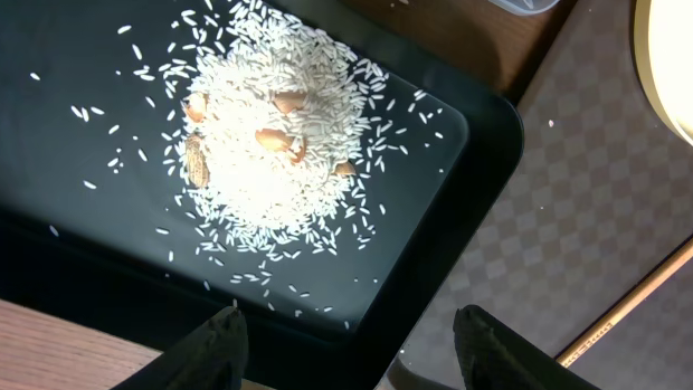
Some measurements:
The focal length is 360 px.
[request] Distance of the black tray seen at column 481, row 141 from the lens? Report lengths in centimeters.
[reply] 19.7 centimeters
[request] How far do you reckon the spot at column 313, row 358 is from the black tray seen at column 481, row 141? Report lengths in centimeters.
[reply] 16.2 centimeters
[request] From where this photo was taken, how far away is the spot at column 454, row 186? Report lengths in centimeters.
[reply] 20.5 centimeters
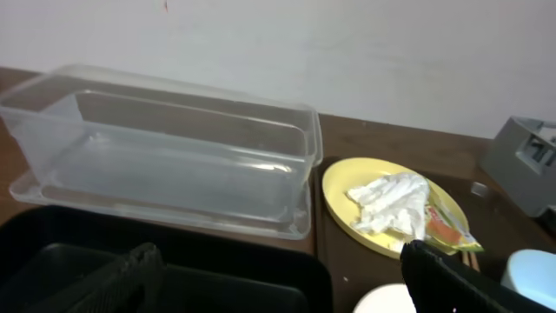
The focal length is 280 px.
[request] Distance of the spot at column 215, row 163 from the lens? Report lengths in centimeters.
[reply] 28.3 centimeters
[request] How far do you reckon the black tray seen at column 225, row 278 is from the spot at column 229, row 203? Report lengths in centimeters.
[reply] 9.2 centimeters
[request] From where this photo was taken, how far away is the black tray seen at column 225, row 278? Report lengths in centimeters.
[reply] 25.6 centimeters
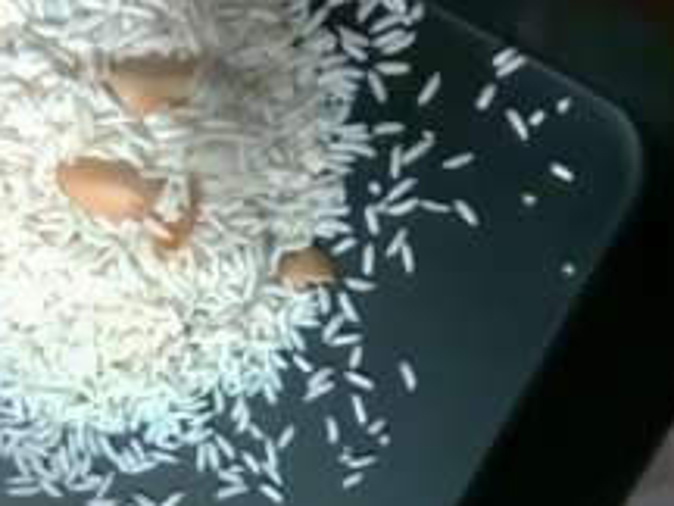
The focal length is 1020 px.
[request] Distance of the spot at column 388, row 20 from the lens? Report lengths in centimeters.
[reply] 19.7 centimeters
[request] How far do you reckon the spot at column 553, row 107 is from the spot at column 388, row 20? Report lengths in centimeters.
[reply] 3.7 centimeters
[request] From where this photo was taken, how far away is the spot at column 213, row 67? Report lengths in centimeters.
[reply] 18.7 centimeters
